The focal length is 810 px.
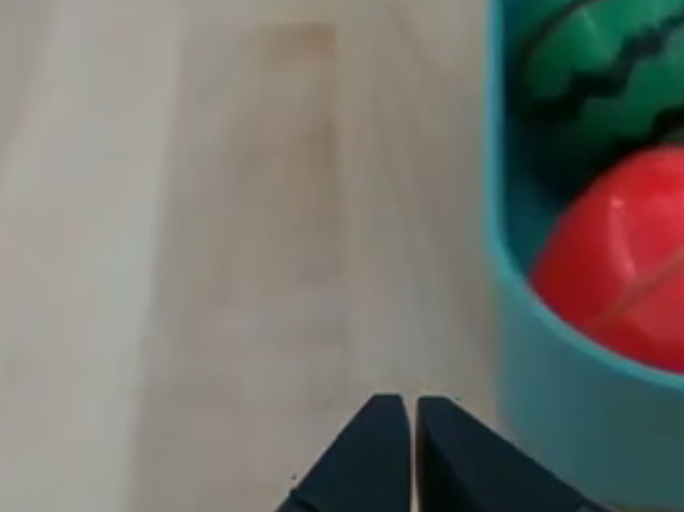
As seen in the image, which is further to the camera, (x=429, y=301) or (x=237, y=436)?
(x=429, y=301)

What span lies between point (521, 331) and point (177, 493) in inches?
3.08

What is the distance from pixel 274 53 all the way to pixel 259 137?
4.0cm

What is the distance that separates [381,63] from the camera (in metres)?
0.253

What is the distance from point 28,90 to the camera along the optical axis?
25.0 centimetres

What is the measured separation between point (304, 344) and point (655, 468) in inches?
3.18

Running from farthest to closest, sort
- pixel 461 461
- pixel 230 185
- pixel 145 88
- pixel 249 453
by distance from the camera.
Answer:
pixel 145 88 → pixel 230 185 → pixel 249 453 → pixel 461 461

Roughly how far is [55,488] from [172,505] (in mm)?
25

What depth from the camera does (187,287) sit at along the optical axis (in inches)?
7.69

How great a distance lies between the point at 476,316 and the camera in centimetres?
18.7

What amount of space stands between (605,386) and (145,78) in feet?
0.607

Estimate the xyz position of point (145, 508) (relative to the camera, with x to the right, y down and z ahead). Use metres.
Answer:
(-0.039, 0.050, 0.157)

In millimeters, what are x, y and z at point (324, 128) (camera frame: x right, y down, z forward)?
(-5, -36, 233)

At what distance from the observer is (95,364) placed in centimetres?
18.1

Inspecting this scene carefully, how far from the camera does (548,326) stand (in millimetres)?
114

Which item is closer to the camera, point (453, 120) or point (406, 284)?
point (406, 284)

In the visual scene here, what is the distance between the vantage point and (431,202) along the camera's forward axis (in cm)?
21.2

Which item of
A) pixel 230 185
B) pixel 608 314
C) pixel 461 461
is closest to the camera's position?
pixel 461 461

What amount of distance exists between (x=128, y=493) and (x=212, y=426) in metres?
0.022

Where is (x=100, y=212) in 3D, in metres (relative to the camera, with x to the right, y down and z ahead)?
(-0.064, -0.011, 0.214)

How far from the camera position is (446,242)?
203 millimetres

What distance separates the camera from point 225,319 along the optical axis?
189 millimetres
